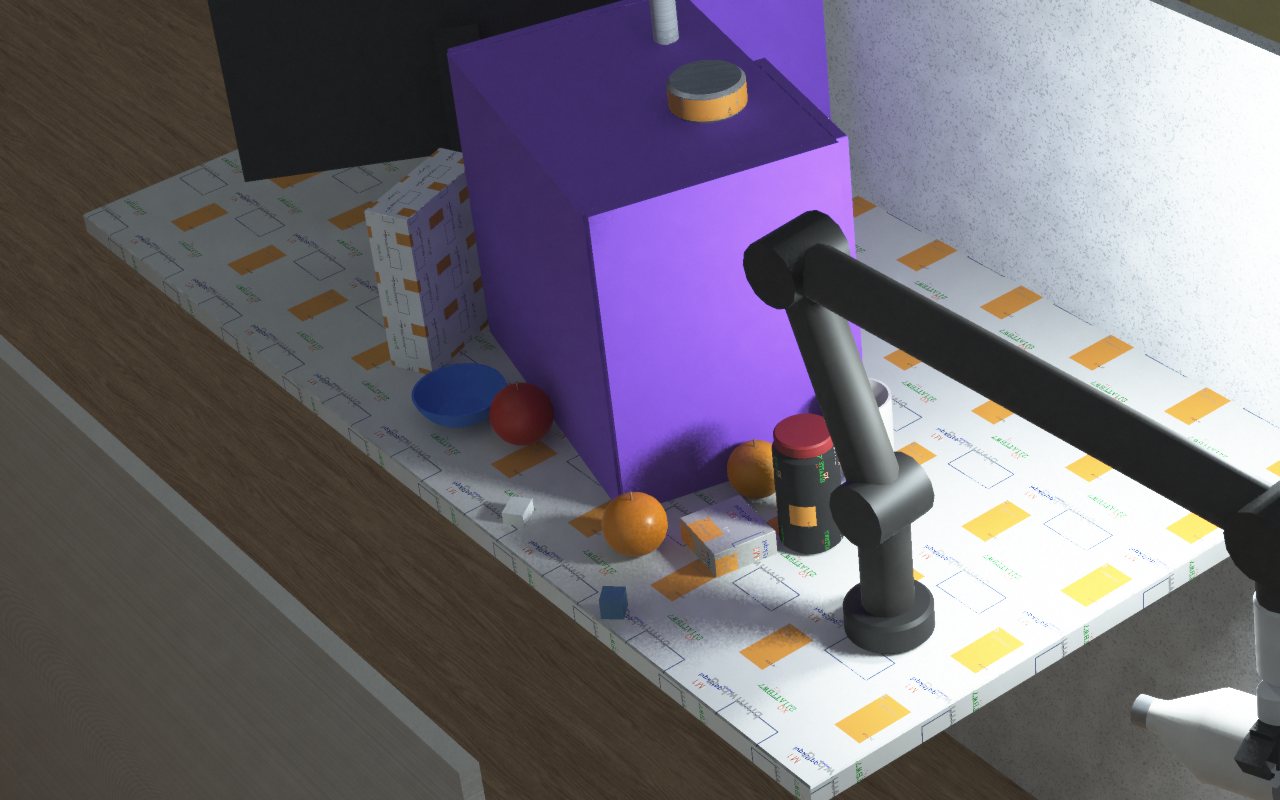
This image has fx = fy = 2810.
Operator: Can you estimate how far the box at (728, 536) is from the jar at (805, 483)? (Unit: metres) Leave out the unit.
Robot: 0.11
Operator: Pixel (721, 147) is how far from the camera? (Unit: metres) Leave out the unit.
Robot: 2.93
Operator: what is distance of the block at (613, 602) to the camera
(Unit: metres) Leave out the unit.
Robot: 2.90
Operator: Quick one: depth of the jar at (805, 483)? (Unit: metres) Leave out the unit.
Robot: 2.91
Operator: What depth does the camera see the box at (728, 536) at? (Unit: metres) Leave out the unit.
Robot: 2.95
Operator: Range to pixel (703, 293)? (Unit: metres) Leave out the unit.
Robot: 2.95
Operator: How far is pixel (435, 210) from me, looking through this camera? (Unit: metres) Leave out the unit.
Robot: 3.24
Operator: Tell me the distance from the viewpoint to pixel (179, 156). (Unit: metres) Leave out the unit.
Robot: 5.55
